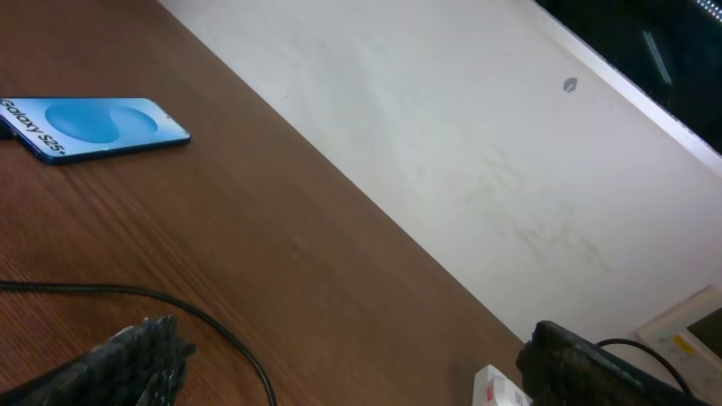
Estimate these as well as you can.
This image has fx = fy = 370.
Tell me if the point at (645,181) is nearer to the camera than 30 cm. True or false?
False.
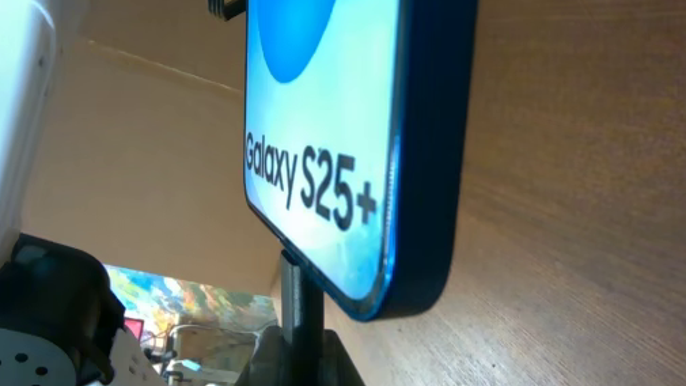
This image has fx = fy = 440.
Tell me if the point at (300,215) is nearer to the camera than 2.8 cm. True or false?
False.
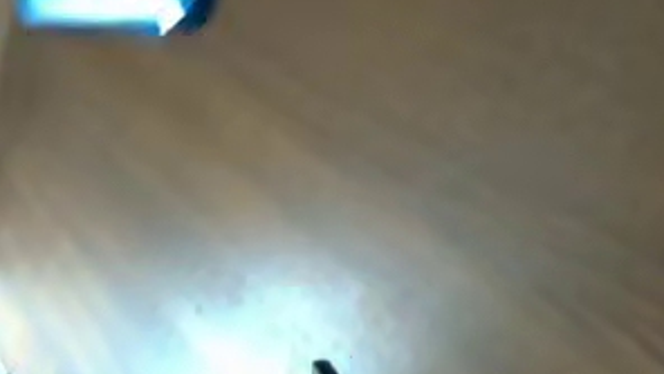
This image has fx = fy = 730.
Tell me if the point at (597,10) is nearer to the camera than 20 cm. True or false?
False.
